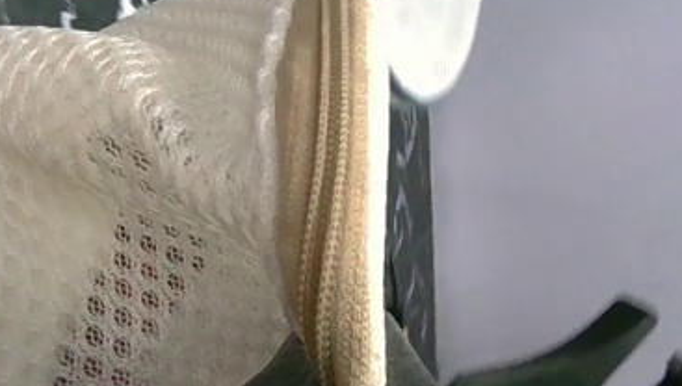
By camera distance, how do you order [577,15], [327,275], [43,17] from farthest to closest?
1. [577,15]
2. [43,17]
3. [327,275]

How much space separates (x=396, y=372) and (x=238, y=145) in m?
0.046

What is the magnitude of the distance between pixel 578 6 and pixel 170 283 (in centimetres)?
67.4

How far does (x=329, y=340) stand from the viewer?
3.93 inches

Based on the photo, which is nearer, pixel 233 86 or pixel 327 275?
pixel 327 275

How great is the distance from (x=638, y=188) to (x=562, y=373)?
0.419 m

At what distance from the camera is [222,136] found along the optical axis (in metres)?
0.135

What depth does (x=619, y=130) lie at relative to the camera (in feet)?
2.367

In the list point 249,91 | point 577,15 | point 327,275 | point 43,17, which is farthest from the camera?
point 577,15

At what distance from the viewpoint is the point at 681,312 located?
0.689m

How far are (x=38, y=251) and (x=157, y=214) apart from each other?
0.027m

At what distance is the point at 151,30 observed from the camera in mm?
163

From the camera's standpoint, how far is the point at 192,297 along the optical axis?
0.486 ft

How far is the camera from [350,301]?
0.329 ft

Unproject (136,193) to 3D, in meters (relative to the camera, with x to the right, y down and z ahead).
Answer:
(-0.037, 0.000, 0.147)

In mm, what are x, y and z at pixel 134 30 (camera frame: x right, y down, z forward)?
(-42, -33, 167)

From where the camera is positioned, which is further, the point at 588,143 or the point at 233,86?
the point at 588,143

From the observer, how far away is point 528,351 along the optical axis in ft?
2.460

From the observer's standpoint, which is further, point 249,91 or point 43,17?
point 43,17

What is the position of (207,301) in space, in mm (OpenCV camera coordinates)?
(-24, 20, 147)

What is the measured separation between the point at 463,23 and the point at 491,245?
220 millimetres

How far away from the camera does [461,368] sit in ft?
2.553

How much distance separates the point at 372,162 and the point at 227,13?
5.8cm
